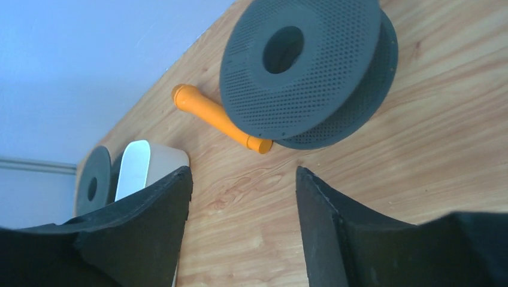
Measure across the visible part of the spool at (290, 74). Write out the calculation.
Physical size ≈ 20.1 cm
Edge pixels: (220, 74), (393, 74)
Apparent size = 393 − 220 = 173 px
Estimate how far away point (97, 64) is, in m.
0.54
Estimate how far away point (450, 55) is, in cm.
23.1
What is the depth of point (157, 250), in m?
0.09
